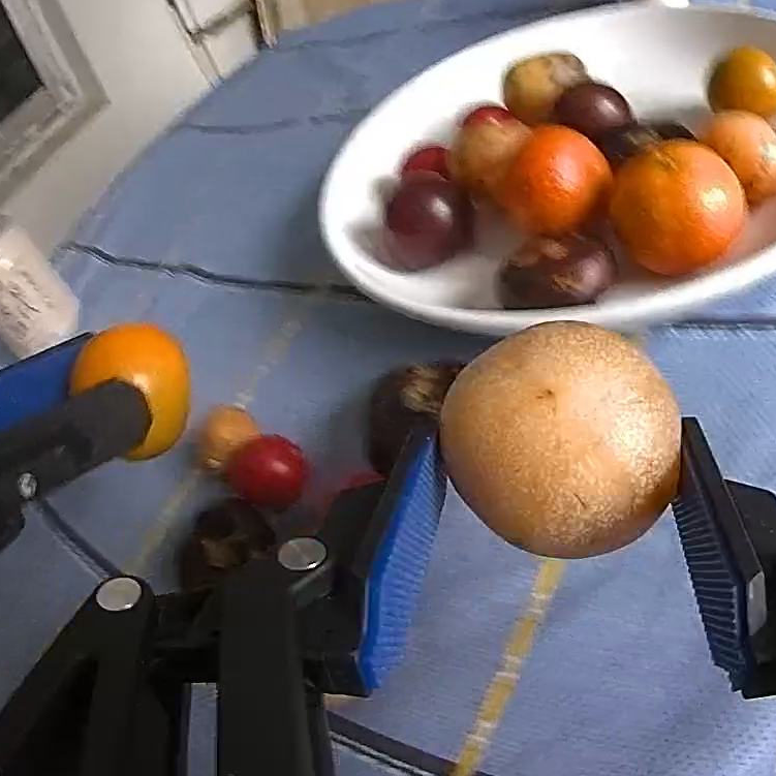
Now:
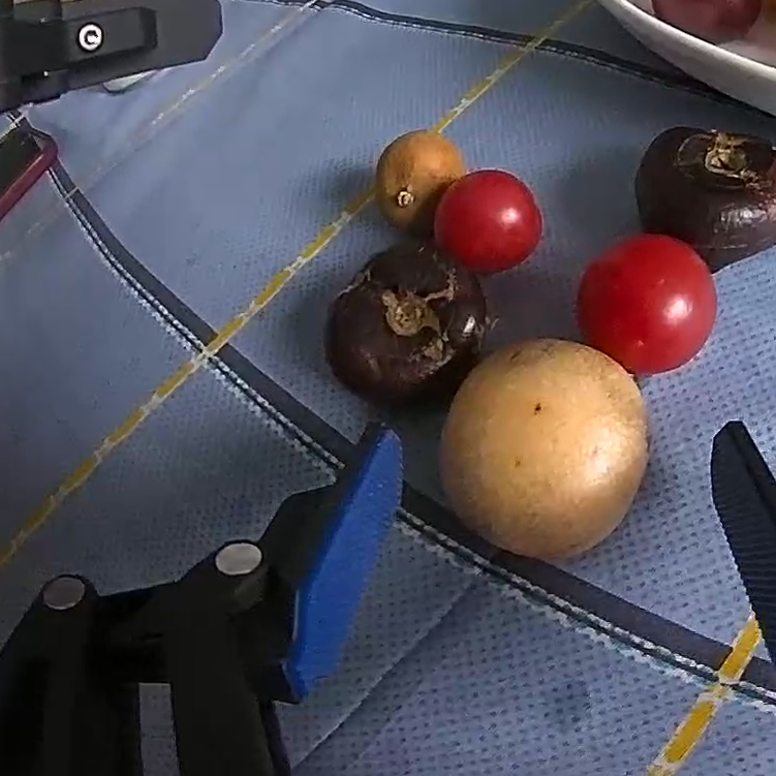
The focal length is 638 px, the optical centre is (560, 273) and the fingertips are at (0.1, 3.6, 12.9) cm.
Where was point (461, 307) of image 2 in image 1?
[253, 542]
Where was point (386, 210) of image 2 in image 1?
[207, 471]
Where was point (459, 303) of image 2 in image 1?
[252, 539]
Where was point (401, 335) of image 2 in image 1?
[218, 567]
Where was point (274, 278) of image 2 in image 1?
[154, 528]
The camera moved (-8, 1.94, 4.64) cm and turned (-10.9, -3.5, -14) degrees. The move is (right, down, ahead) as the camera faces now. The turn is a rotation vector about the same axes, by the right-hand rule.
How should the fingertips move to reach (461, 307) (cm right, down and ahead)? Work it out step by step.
Match in image 1: (253, 542)
Lens distortion: too large to triangulate
Depth by eye: about 14.5 cm
Right of the camera = (x - centre x) * depth / focal length = (461 - 560) * 14.5 / 638 = -2.2 cm
Down from the camera = (y - centre y) * depth / focal length = (307 - 273) * 14.5 / 638 = 0.8 cm
From the fingertips = (right, down, depth) - fingertips = (-2.2, 0.8, 14.5) - (0.1, 3.6, 12.9) = (-2.3, -2.8, 1.6) cm
Between the fingers? no
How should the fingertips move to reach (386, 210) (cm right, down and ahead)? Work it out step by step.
Match in image 1: (207, 471)
Lens distortion: too large to triangulate
Depth by eye: about 17.6 cm
Right of the camera = (x - centre x) * depth / focal length = (386 - 560) * 17.6 / 638 = -4.8 cm
Down from the camera = (y - centre y) * depth / focal length = (210 - 273) * 17.6 / 638 = -1.7 cm
From the fingertips = (right, down, depth) - fingertips = (-4.8, -1.7, 17.6) - (0.1, 3.6, 12.9) = (-4.9, -5.3, 4.7) cm
Between the fingers? no
